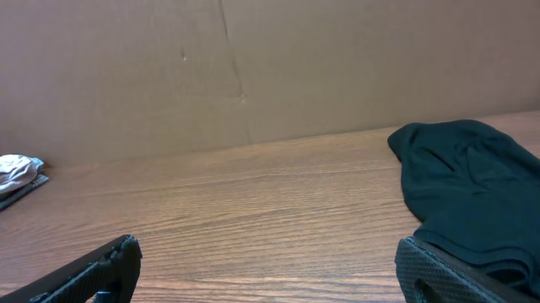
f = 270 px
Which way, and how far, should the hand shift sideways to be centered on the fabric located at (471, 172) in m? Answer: right by 0.280 m
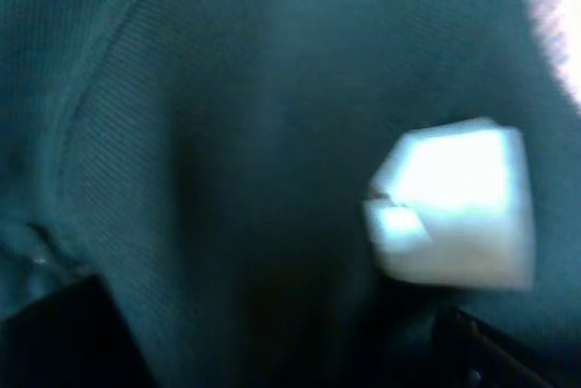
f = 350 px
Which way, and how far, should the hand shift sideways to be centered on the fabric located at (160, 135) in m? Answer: left by 0.026 m
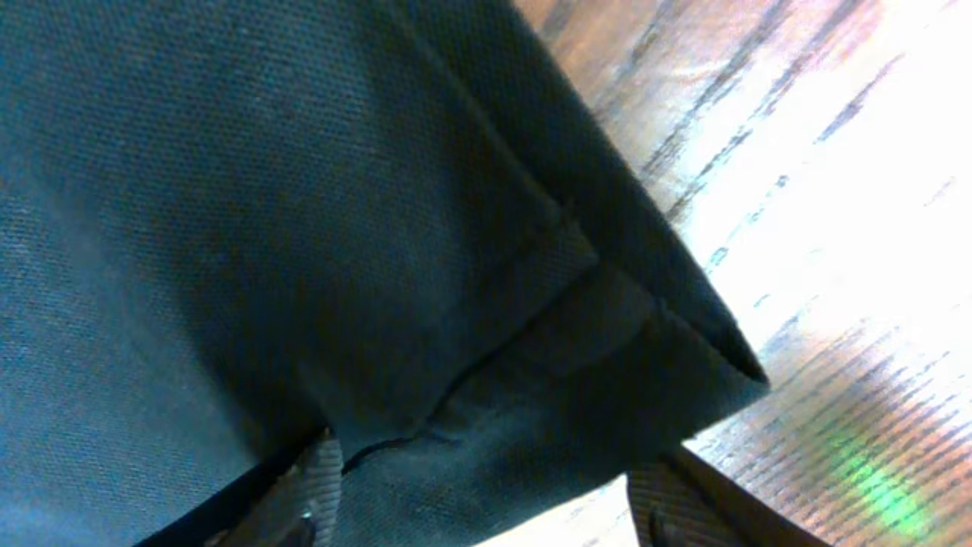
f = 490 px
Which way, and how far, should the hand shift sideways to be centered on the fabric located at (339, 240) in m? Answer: left by 0.021 m
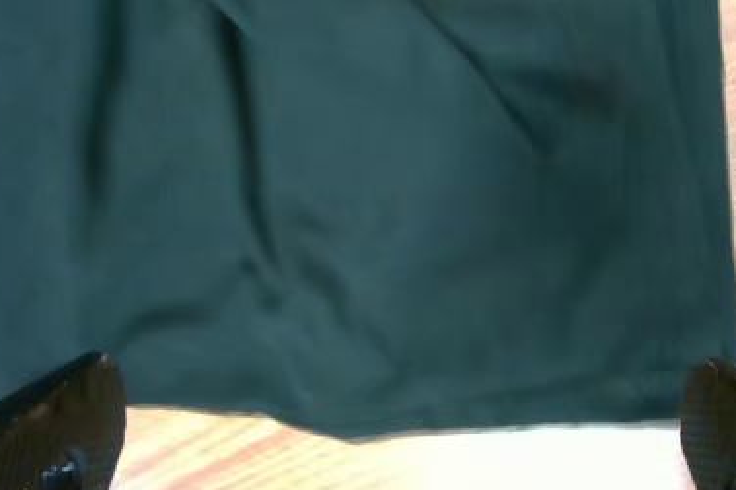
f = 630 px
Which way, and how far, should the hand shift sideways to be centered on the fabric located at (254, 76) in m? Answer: left by 0.078 m
